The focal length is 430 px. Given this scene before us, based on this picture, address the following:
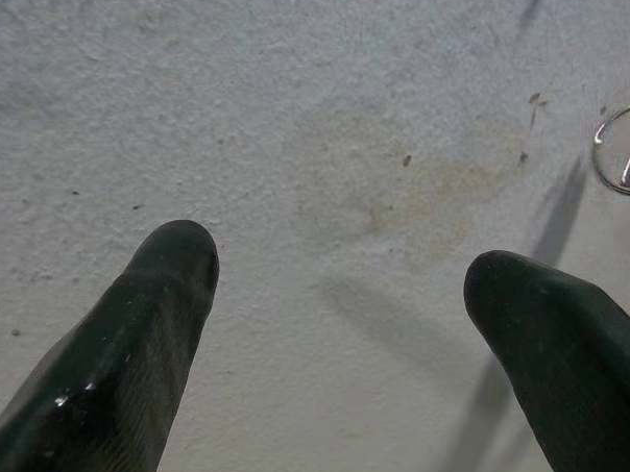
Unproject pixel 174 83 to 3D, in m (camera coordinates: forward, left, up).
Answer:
(0.112, 0.037, 0.040)

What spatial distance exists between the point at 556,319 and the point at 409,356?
0.158 metres

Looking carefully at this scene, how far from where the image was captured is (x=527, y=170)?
190mm

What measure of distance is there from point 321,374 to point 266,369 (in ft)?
0.101

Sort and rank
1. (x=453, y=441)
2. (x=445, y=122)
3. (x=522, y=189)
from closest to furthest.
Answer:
1. (x=445, y=122)
2. (x=522, y=189)
3. (x=453, y=441)

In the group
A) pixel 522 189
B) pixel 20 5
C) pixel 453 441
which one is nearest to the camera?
pixel 20 5

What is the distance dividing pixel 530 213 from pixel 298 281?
0.121 metres

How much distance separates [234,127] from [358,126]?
4.3 centimetres

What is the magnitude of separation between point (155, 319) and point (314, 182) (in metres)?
0.089

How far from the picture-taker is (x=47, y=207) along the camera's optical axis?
4.43 inches

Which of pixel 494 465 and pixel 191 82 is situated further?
pixel 494 465

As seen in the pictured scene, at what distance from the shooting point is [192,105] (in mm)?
116

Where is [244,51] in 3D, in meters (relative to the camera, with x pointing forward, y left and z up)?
(0.115, 0.019, 0.050)

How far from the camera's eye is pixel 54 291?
125 millimetres

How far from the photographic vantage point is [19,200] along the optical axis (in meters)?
0.109

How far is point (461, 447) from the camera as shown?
0.965ft

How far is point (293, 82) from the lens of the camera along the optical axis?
126 mm

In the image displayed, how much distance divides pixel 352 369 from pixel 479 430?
14.8 cm

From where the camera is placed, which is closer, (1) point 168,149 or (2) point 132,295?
(2) point 132,295

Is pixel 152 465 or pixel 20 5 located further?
pixel 20 5

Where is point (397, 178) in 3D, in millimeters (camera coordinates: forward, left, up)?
(161, -31, 22)

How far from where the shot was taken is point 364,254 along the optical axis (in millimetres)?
173

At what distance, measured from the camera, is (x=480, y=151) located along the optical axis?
173mm
